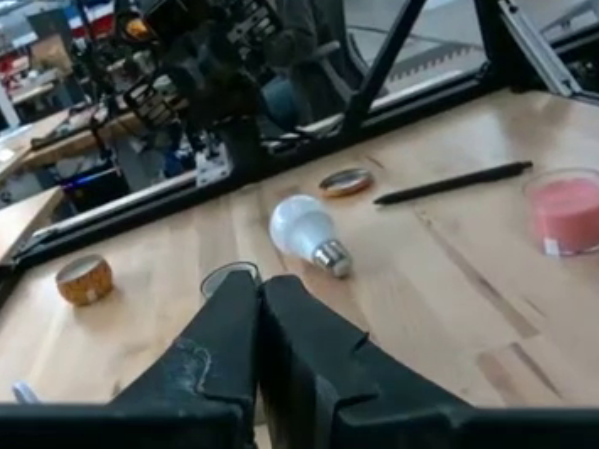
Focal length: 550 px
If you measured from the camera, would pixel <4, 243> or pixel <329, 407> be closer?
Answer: pixel <329, 407>
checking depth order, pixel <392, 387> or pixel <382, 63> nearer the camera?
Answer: pixel <392, 387>
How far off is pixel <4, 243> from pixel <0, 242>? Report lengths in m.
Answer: 0.017 m
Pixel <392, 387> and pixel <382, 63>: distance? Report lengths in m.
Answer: 0.706 m
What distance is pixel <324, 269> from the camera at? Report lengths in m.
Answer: 0.475 m
